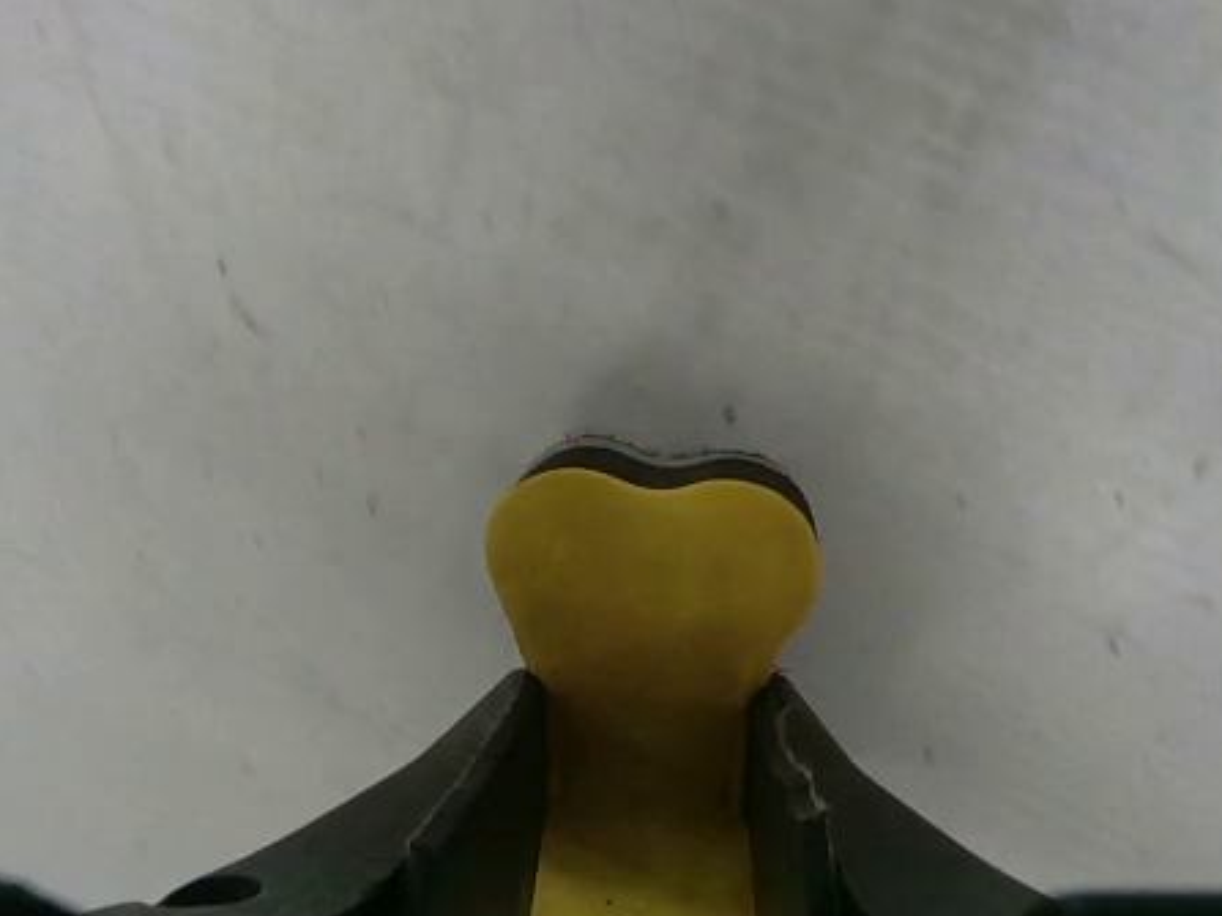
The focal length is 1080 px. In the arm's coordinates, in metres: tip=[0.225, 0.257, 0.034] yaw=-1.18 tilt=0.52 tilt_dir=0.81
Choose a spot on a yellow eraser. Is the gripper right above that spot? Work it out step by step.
Yellow eraser: at (649, 627)
Spot straight below the gripper: (649, 701)
Gap right in the image ≈ 0.003 m
Gap up in the image ≈ 0.018 m
Image right, in the arm's axes = (cos(yaw), sin(yaw)) = (cos(-1.18), sin(-1.18)) = (0.381, -0.925)
Image up, in the arm's axes = (-sin(yaw), cos(yaw)) = (0.925, 0.381)
Move = gap right · image right + gap up · image up = 0.003 · (0.381, -0.925) + 0.018 · (0.925, 0.381) = (0.018, 0.004) m
New position = tip + move = (0.225, 0.257) + (0.018, 0.004) = (0.243, 0.261) m
Length of the move = √(0.018² + 0.004²) = 0.018 m
Lined up (within 0.02 m)? 0.018 < 0.02, so yes
